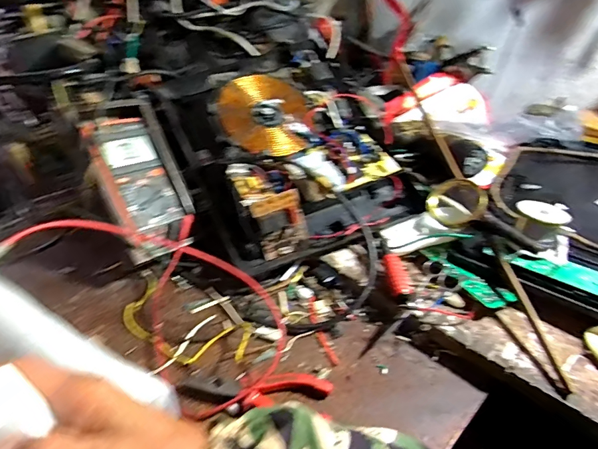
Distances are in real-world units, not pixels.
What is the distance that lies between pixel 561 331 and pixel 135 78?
2.336ft

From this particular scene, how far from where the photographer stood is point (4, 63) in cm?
50.8

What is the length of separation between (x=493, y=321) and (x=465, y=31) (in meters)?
0.748

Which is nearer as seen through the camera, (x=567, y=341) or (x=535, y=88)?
(x=567, y=341)

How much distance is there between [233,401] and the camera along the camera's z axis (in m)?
0.389

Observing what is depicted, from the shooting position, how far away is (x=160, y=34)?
0.881 m

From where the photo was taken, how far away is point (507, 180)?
627 millimetres

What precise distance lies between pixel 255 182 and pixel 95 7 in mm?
544

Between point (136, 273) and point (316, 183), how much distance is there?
0.834ft

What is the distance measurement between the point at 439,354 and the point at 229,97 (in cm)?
43.3

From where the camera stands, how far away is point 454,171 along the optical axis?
57.3cm

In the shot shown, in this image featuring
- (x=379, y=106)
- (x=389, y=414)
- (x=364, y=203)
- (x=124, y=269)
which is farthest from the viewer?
(x=379, y=106)

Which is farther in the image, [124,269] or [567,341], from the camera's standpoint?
[124,269]

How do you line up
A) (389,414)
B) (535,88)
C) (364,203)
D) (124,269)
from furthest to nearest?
(535,88) → (364,203) → (124,269) → (389,414)

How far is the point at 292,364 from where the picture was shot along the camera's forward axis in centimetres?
44.1

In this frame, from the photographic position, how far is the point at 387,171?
0.584 m

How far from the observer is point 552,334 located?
1.483ft

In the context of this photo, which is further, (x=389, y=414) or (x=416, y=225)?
(x=416, y=225)

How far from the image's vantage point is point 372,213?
1.959 feet

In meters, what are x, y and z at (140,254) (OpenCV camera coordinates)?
(-0.187, 0.036, 0.491)

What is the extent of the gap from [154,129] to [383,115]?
38.0cm

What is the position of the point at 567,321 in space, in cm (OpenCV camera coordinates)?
(29.2, 10.6, 45.5)

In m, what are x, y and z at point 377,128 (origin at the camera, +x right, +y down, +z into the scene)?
(0.119, -0.145, 0.632)
